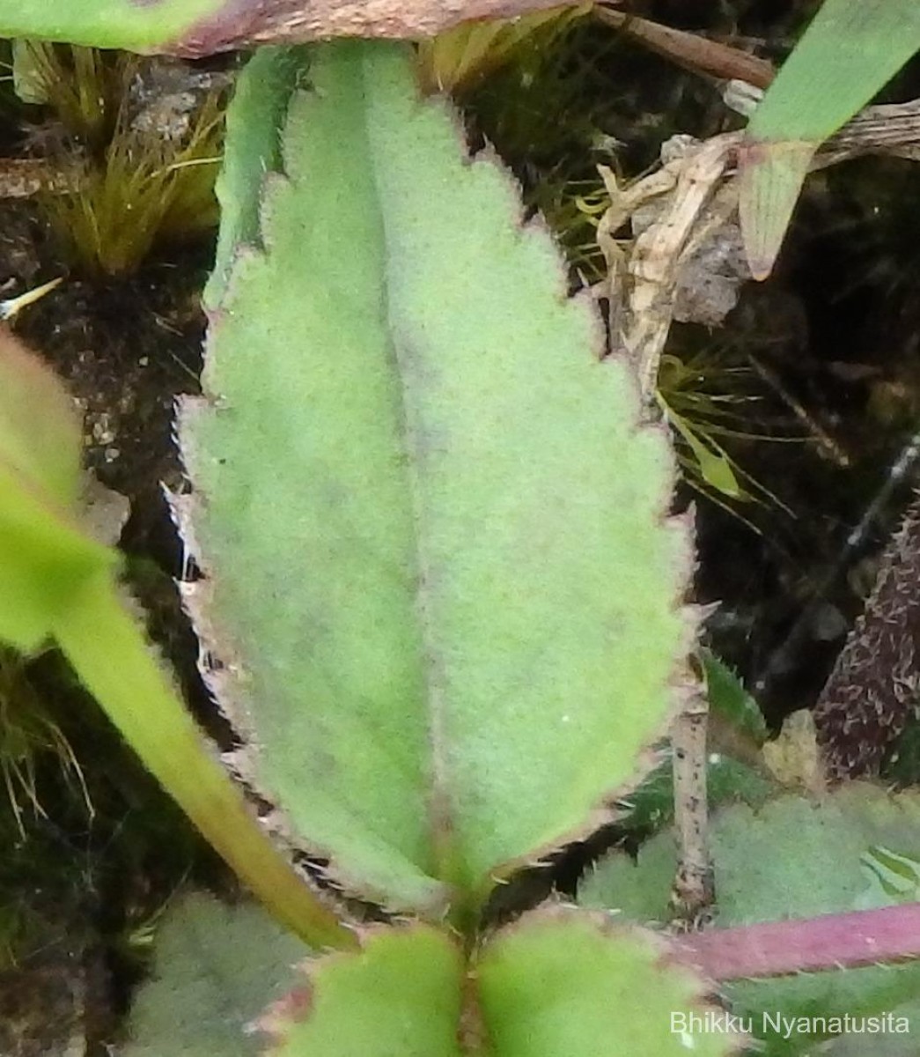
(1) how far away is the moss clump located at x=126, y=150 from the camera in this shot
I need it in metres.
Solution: 0.076 metres
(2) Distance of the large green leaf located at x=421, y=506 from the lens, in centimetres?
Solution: 6.3 centimetres
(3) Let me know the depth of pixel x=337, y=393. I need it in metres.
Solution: 0.063 metres
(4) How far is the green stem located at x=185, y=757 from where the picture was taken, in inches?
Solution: 2.6 inches
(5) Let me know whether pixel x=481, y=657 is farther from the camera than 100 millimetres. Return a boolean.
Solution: false
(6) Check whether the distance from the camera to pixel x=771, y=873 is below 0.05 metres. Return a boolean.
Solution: false
